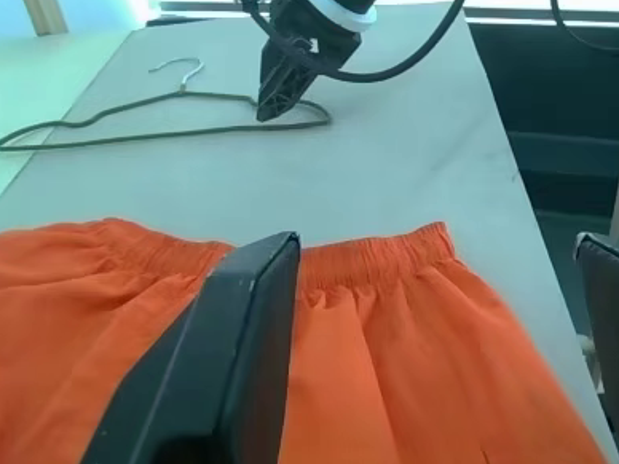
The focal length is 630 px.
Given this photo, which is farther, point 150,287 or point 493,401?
point 150,287

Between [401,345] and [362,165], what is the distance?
0.196 meters

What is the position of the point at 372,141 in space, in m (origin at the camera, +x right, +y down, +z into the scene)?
(0.049, -0.070, 0.482)

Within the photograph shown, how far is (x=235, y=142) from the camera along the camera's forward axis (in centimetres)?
51.1

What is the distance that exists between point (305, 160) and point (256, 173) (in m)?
0.038

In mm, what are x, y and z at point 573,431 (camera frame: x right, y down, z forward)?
(105, 80, 241)

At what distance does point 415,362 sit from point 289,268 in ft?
0.652

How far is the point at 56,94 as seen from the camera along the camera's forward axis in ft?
2.129

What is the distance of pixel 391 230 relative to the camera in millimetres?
394

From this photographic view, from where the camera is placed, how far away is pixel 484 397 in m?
0.259

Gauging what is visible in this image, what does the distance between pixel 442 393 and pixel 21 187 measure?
388 millimetres

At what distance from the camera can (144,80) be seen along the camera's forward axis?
645 mm

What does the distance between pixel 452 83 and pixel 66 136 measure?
0.341 metres

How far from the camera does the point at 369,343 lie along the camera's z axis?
0.295 metres

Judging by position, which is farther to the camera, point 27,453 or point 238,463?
point 27,453

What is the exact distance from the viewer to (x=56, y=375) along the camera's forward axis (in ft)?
1.058

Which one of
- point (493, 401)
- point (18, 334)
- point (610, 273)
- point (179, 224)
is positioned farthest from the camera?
point (179, 224)

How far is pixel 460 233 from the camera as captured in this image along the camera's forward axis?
38.0 cm

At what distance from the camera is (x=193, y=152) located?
510mm

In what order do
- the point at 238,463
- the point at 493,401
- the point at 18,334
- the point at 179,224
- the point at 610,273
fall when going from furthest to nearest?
the point at 179,224, the point at 18,334, the point at 493,401, the point at 610,273, the point at 238,463

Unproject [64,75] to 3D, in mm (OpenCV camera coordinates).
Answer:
(-258, -166, 689)

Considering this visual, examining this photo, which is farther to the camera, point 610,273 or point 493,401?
point 493,401

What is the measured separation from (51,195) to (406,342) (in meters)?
0.325
